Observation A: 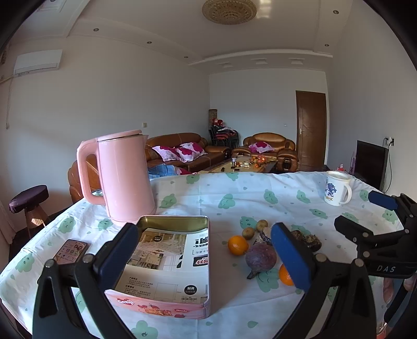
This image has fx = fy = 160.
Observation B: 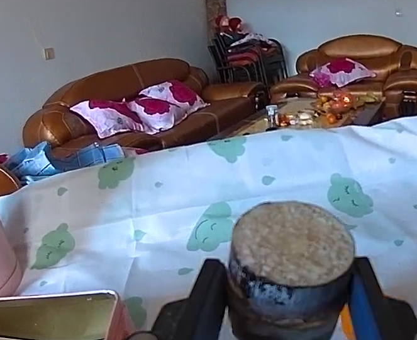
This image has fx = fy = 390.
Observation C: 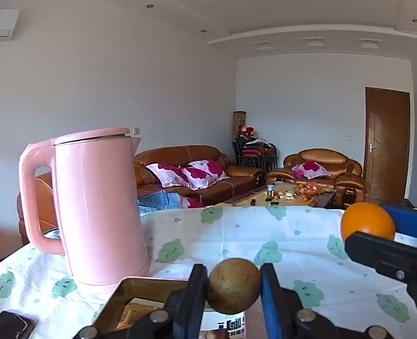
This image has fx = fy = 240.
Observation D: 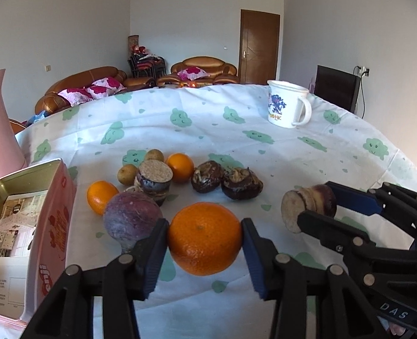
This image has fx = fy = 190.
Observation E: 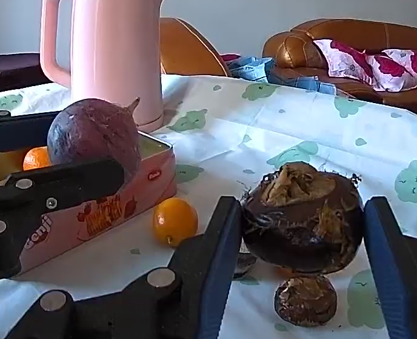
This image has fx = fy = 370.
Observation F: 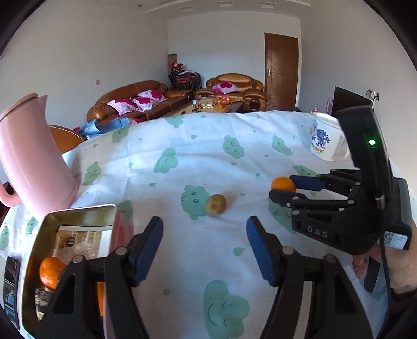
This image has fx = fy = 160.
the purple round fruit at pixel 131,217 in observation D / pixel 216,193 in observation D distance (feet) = 0.3
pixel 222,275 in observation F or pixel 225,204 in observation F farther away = pixel 225,204 in observation F
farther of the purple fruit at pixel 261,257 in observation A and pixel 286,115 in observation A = pixel 286,115 in observation A
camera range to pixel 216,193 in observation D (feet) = 0.7
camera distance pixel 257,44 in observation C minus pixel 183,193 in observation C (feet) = 5.6
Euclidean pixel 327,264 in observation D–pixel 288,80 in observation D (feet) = 13.0
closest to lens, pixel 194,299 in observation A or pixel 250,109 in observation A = pixel 194,299 in observation A
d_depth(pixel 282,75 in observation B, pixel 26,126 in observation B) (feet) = 5.6
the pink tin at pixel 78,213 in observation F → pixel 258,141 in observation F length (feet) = 1.2
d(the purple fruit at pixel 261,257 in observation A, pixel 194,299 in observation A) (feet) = 0.4
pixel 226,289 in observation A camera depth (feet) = 0.6
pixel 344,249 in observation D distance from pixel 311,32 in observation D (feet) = 11.0
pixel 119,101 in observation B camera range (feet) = 9.3
